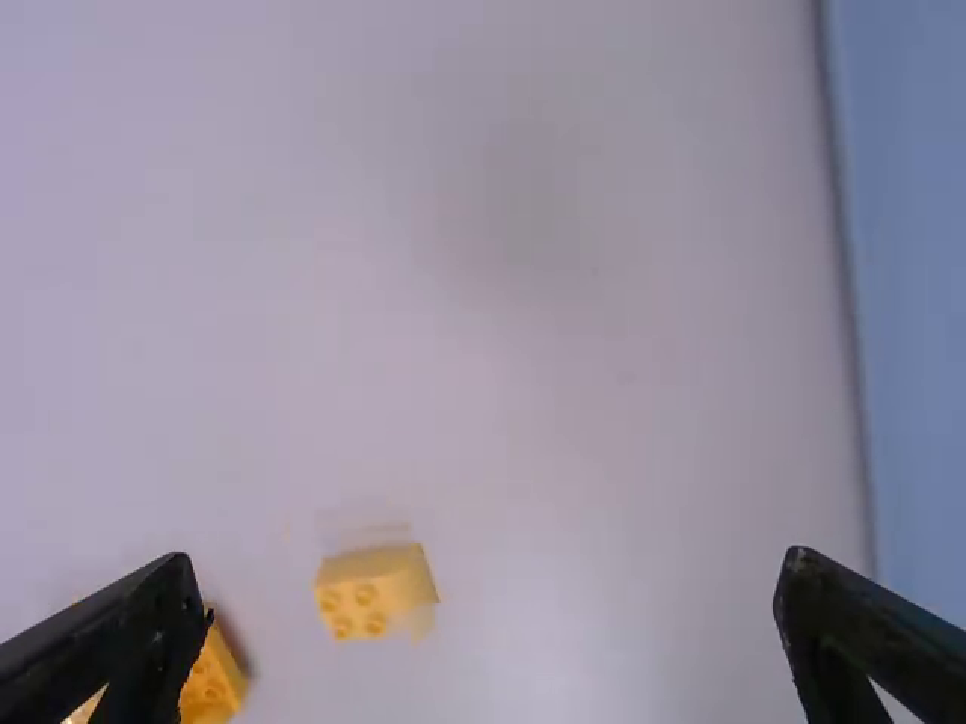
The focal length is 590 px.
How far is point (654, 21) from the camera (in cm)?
19.3
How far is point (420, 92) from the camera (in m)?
0.204
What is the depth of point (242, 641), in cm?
29.0
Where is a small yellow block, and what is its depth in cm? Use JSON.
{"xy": [370, 589], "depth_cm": 25.4}
